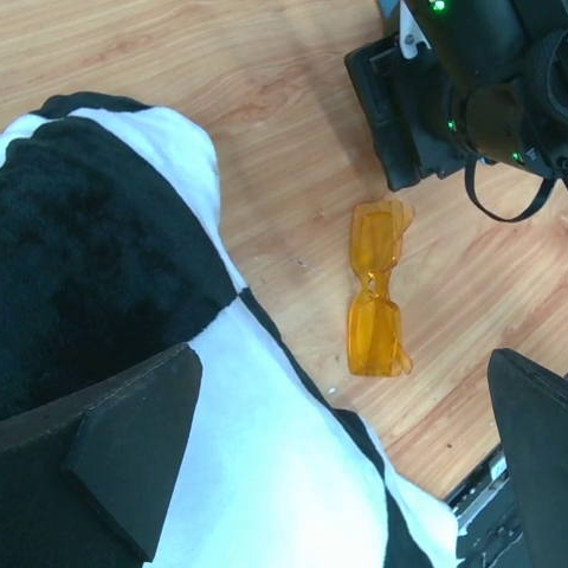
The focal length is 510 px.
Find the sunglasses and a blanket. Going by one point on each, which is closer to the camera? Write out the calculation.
Sunglasses: at (378, 290), depth ≈ 42.4 cm
Blanket: at (45, 260), depth ≈ 19.5 cm
Comparison: 19.5 < 42.4
Closer to the camera: blanket
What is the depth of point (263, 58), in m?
0.420
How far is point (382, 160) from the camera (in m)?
0.363
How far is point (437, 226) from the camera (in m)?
0.474
